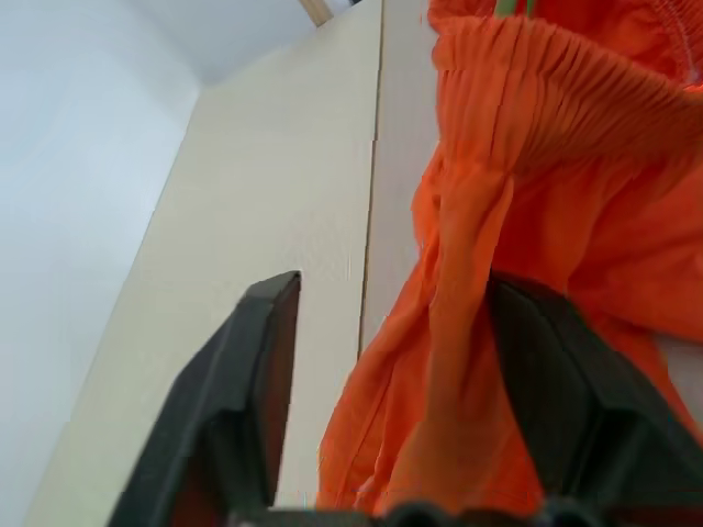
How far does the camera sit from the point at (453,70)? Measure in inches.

Approximately 3.3 in.

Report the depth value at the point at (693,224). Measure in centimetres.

Approximately 20.7 cm.

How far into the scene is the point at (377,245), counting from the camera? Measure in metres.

Approximately 0.386 m.

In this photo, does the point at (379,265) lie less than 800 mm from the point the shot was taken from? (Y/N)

Y.

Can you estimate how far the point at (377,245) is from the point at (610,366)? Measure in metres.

Approximately 0.322 m.

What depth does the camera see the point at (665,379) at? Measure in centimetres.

Approximately 20.3 cm.

